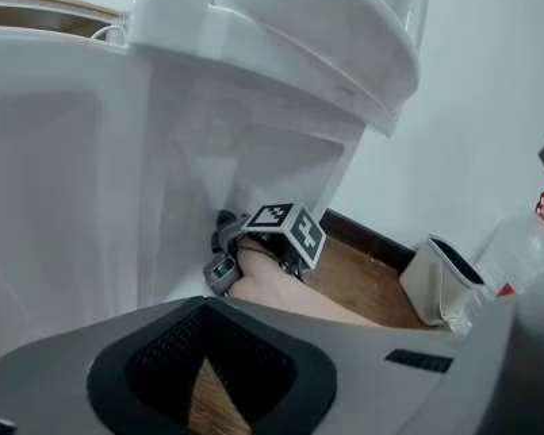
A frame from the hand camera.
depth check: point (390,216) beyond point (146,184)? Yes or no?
yes
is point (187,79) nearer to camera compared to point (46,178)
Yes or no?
no
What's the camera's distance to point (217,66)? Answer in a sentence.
That's 8.0cm.
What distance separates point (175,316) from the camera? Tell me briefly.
Estimated at 8.2cm.
